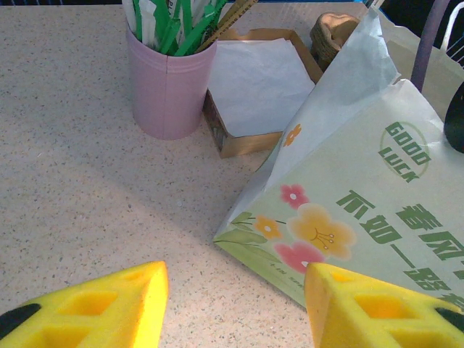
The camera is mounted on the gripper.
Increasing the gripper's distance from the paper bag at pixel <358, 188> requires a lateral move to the left.
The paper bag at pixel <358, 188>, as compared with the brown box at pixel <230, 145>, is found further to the right in the image.
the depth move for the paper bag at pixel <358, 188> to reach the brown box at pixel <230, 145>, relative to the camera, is farther
